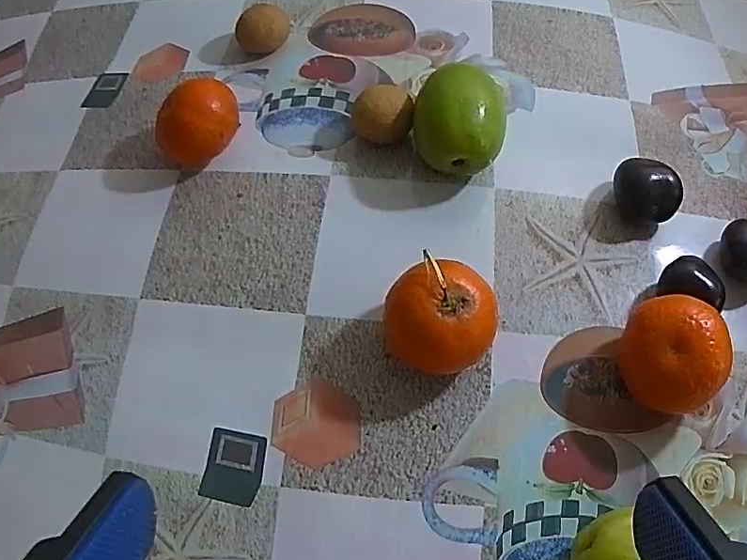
is the green fruit at x=460, y=105 thinner than 5 centimetres across
Answer yes or no.
Answer: Yes
Identify whichever of the orange at x=674, y=356 and the green fruit at x=460, y=105 lies farther from the camera. Use a full sentence.
Answer: Between the orange at x=674, y=356 and the green fruit at x=460, y=105, the object deeper in the scene is the green fruit.
Report the point-to-point distance between the dark fruit at x=690, y=275 and the green fruit at x=460, y=105. [centimeters] Use a full sentence.
Answer: The green fruit at x=460, y=105 lies at a distance from the dark fruit at x=690, y=275 of about 10.4 centimetres.
